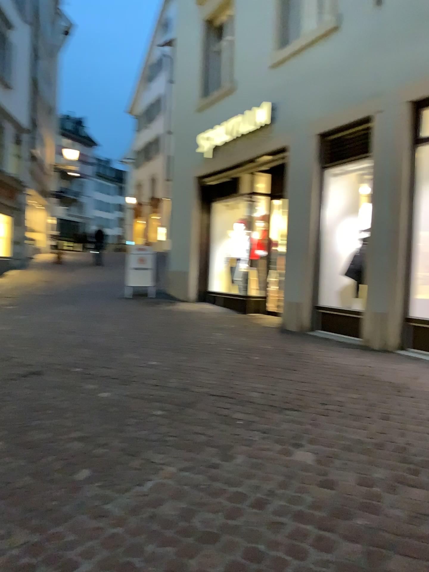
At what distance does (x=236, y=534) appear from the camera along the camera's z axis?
201 centimetres

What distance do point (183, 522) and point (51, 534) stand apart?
0.57 meters

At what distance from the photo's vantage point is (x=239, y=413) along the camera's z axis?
130 inches

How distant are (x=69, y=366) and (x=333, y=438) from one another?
2785mm

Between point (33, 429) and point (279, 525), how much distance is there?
187 centimetres

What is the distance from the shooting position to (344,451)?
2.68 metres

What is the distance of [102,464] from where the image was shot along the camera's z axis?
8.67 ft

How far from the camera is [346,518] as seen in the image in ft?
6.81

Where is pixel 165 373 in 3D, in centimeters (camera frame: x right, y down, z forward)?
(-44, 85, 434)

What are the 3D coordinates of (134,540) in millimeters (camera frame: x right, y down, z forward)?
(-335, 1099, 1997)

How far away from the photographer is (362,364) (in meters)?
4.48

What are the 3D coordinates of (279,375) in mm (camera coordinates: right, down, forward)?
(573, 835, 4141)

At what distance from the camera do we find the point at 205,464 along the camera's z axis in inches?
103

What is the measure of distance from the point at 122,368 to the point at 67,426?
1340mm

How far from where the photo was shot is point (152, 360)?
480 cm

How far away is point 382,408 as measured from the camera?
3.28m

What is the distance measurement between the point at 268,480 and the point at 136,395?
5.26 ft
